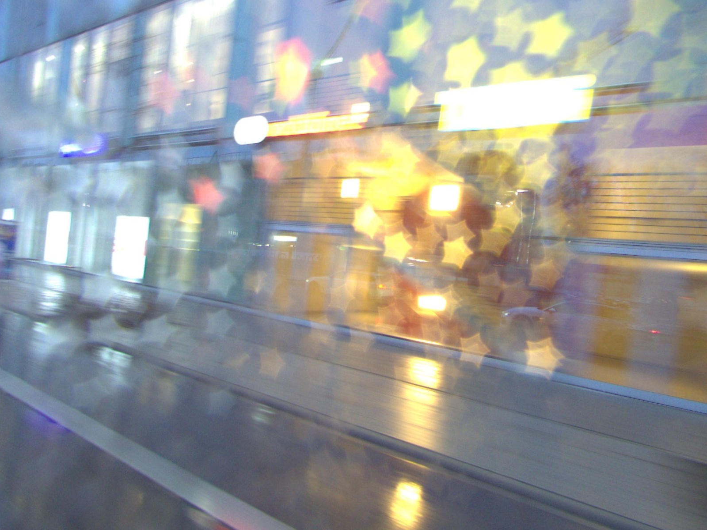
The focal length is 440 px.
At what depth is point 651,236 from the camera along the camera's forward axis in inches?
284

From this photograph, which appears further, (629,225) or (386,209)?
(386,209)

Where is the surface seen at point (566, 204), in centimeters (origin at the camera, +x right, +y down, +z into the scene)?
(367, -99, 780)

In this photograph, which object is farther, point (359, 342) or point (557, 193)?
point (359, 342)

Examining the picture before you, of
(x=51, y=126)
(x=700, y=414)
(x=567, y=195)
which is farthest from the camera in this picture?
(x=51, y=126)

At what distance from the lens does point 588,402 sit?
7350 mm

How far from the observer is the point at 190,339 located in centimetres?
776

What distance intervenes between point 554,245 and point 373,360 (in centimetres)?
374

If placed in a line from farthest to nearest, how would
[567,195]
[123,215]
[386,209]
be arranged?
[386,209]
[123,215]
[567,195]

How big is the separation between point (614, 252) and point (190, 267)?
2959 centimetres

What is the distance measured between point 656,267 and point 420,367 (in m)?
3.99

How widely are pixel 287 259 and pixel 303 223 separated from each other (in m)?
68.4

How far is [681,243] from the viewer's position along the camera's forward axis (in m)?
7.02

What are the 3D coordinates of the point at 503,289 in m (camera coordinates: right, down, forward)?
(2.74, 0.44, 8.20)

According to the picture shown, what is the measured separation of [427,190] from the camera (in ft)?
40.0

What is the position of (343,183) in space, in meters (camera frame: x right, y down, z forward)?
(-0.36, -2.54, 14.20)

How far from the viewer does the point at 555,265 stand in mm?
7848

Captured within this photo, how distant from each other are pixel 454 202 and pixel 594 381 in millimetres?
3958

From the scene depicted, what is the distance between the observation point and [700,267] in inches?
272

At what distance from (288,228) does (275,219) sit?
1.55 ft

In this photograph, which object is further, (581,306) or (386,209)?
(386,209)

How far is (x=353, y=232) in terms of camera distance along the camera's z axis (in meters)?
10.1

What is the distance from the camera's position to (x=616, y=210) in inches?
291
